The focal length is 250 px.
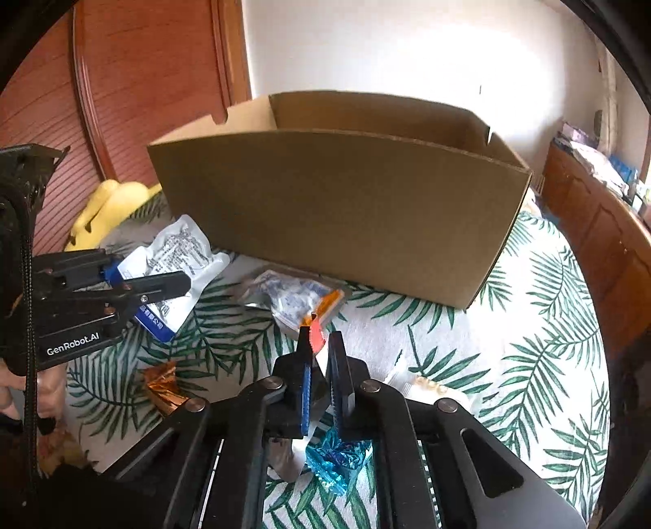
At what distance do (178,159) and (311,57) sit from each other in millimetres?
2005

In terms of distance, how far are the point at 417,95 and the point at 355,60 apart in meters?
0.532

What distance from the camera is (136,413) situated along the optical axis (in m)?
0.128

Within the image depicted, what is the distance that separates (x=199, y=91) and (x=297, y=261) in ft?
3.636

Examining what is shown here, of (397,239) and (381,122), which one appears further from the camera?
(381,122)

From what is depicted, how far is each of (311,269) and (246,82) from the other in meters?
2.259

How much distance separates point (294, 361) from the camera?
0.096m

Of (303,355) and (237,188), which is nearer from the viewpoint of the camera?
(303,355)

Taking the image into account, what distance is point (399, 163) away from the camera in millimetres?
119

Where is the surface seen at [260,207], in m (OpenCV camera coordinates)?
(-0.044, -0.047, 0.182)

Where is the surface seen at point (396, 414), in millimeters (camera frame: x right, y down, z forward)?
(22, 42, 61)

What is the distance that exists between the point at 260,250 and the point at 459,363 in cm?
19.0

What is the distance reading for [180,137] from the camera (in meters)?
0.211

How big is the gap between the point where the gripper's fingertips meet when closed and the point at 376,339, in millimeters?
60

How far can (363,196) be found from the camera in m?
0.143

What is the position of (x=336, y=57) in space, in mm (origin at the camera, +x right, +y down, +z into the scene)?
(131, -1598, 1388)

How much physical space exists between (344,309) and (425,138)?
0.263 m

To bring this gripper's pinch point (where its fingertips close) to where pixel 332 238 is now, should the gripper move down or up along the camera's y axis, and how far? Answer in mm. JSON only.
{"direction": "up", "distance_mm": 59}

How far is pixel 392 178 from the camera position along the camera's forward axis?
12.7 cm

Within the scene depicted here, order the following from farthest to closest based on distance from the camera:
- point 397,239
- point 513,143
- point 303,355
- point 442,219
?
point 513,143
point 397,239
point 442,219
point 303,355

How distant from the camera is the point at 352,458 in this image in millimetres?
102

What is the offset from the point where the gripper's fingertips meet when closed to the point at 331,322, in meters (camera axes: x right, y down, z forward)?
(0.008, 0.002, 0.054)

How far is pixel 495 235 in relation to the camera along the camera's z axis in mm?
123

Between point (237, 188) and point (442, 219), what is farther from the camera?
point (237, 188)

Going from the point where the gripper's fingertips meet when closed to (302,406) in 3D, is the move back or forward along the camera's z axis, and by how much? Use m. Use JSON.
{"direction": "back", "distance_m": 0.058}

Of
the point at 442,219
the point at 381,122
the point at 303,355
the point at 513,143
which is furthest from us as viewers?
the point at 513,143

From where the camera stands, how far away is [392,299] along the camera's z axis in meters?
0.194
